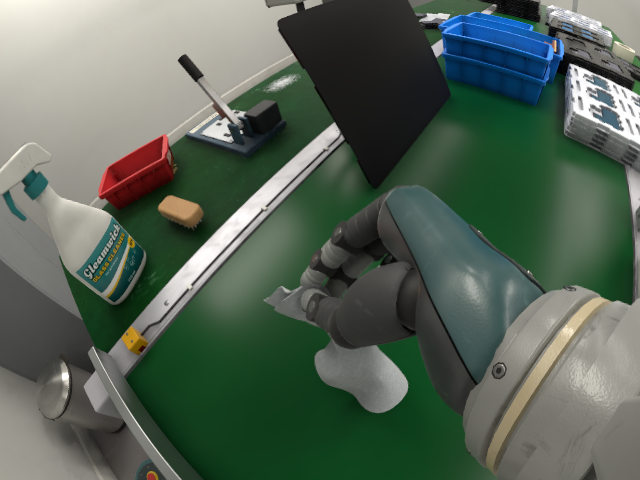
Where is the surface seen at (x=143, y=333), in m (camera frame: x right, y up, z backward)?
(-0.237, -0.125, -0.341)

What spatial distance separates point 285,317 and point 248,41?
288.7 cm

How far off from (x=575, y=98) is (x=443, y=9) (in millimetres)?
1224

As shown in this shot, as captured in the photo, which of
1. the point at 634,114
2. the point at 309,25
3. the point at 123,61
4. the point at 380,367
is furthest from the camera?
the point at 123,61

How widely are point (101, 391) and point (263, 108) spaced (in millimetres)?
553

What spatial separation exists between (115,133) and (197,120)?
29.82 inches

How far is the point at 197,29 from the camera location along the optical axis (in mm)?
1910

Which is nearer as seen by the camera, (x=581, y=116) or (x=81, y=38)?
(x=581, y=116)

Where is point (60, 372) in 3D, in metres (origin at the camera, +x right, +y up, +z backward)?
(-0.940, -0.480, -0.721)

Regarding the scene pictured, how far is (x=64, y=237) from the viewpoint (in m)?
0.288

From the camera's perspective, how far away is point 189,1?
5.609ft

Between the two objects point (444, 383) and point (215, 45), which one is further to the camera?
point (215, 45)

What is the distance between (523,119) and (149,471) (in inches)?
53.53

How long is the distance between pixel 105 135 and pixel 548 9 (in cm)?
316.7

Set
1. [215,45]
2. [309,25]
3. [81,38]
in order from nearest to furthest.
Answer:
[309,25], [81,38], [215,45]

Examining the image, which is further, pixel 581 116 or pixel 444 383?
pixel 581 116

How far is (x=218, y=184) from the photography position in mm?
511

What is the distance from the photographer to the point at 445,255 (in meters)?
0.087

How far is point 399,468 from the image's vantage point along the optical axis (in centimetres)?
21.7

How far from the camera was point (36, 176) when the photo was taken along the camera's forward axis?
0.788 feet

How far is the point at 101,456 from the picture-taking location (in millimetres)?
827

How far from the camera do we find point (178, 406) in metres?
0.286

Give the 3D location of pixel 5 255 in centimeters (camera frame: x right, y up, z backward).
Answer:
(-120.7, -5.9, -69.4)
